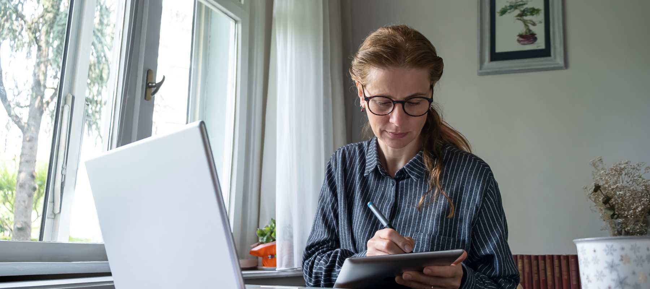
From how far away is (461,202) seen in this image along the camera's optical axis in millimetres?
1197

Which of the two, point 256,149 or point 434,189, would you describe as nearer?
point 434,189

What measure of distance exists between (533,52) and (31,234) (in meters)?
2.35

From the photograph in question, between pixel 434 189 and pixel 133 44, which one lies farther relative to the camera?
pixel 133 44

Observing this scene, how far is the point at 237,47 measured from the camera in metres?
2.40

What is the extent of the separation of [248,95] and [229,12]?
387mm

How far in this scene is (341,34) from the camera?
2701mm

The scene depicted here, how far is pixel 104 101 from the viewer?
1.65m

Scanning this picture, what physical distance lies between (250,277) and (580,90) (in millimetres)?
1840

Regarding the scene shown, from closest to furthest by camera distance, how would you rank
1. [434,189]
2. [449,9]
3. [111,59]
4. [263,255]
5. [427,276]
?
[427,276] → [434,189] → [111,59] → [263,255] → [449,9]

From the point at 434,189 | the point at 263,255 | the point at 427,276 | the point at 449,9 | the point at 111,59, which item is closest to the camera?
the point at 427,276

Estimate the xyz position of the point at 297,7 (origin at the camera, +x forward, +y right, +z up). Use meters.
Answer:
(2.41, -0.13, 0.64)

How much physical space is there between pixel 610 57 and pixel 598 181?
66cm

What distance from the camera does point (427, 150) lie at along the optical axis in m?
1.30

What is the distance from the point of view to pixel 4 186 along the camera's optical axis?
1.34 metres

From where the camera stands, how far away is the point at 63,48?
152cm

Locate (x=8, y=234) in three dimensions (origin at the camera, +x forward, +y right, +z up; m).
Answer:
(1.33, -0.82, -0.23)

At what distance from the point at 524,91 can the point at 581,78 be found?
28 centimetres

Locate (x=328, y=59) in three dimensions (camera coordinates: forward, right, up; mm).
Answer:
(2465, 18, 406)

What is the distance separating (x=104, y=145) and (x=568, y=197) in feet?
6.78

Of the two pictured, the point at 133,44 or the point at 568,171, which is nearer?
the point at 133,44

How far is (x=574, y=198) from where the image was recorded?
2465 millimetres

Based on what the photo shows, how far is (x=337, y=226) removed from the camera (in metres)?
1.32
